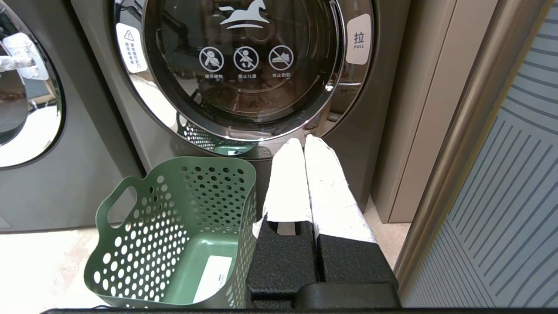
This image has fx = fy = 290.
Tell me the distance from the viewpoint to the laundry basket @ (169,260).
About 783 millimetres.
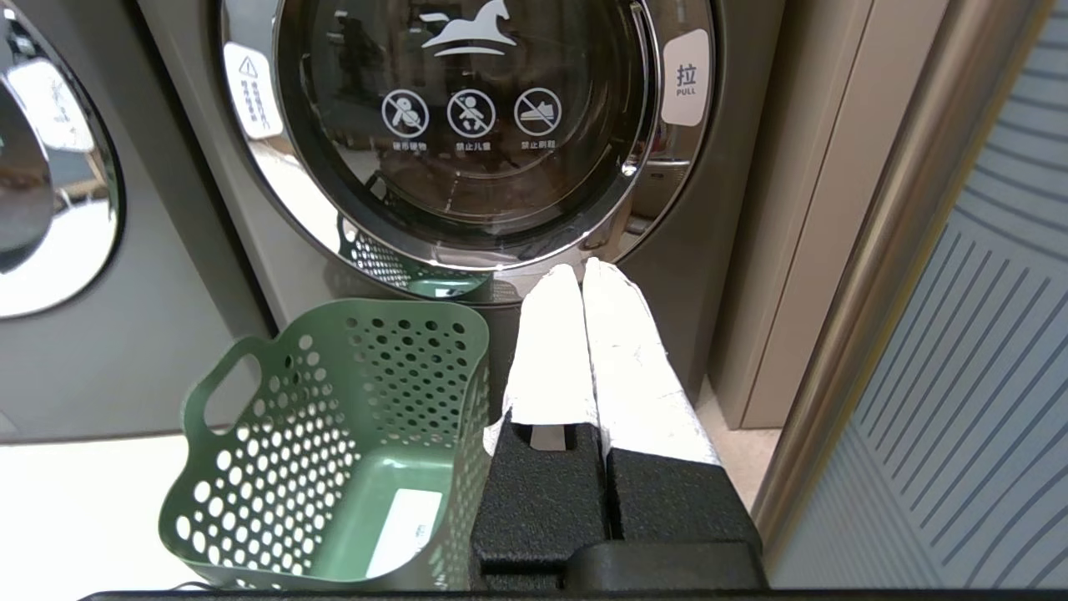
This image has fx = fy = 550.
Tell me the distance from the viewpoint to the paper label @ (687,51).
About 566 millimetres.
